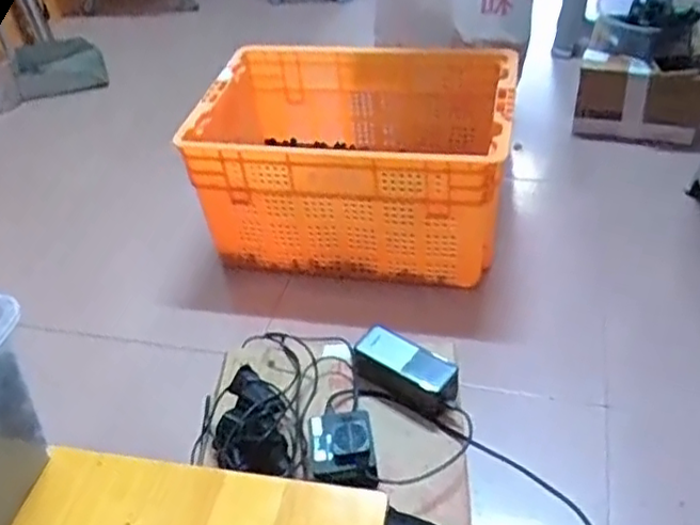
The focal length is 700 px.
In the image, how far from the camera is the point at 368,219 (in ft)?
4.161

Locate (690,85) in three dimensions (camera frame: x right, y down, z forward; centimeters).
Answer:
(92.1, -47.7, 189.5)

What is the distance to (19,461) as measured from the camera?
0.514 metres

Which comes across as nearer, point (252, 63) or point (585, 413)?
point (585, 413)

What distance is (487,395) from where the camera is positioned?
1152 millimetres

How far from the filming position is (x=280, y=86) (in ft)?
5.161

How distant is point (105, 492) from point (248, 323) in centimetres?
79.2

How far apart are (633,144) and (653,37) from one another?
0.266 metres

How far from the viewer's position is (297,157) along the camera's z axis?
3.993ft

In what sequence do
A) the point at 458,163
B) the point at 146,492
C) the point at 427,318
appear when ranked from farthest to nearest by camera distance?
the point at 427,318 > the point at 458,163 > the point at 146,492

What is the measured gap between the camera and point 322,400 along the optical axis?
2.921ft

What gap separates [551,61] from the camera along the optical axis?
2062mm

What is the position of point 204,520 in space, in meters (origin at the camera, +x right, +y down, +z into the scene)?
(-0.102, 0.181, 0.493)

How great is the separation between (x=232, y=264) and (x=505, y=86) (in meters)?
0.639

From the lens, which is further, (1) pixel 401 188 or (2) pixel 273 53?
(2) pixel 273 53

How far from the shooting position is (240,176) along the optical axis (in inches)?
50.00

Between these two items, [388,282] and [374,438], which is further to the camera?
[388,282]

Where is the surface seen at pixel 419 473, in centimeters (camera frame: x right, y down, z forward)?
(7.7, 23.3, 77.5)

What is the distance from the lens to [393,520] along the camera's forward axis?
0.492 meters

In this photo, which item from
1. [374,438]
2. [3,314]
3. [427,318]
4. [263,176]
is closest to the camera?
[3,314]

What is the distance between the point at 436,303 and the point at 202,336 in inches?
17.83

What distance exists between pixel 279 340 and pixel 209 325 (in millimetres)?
391

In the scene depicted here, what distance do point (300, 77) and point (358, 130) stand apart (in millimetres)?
174
